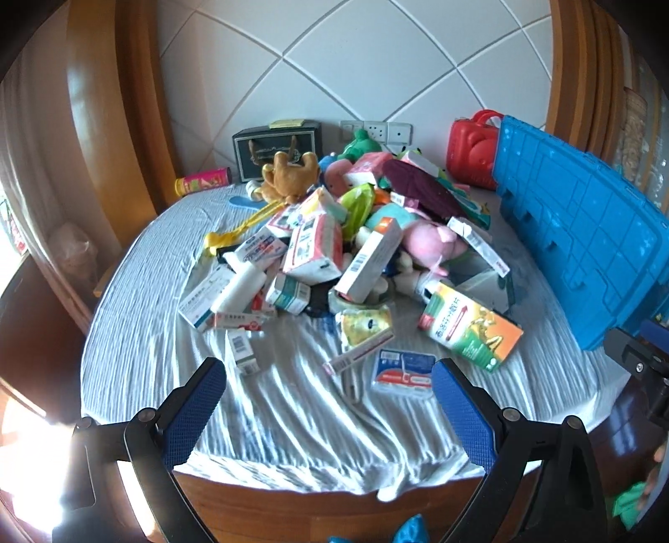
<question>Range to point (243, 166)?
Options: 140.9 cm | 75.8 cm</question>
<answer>75.8 cm</answer>
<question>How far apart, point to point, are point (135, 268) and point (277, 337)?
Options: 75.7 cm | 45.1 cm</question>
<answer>45.1 cm</answer>
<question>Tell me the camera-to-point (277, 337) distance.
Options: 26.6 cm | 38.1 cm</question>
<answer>38.1 cm</answer>
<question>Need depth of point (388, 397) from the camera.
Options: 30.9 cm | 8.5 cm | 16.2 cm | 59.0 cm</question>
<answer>30.9 cm</answer>
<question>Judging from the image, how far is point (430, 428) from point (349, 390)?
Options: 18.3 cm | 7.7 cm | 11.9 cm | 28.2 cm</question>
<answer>11.9 cm</answer>
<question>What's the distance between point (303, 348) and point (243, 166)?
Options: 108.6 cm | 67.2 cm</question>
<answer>67.2 cm</answer>
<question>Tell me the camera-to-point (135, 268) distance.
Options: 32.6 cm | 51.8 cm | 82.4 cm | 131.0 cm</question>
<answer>51.8 cm</answer>
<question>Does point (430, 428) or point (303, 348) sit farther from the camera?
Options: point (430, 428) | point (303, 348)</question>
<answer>point (303, 348)</answer>
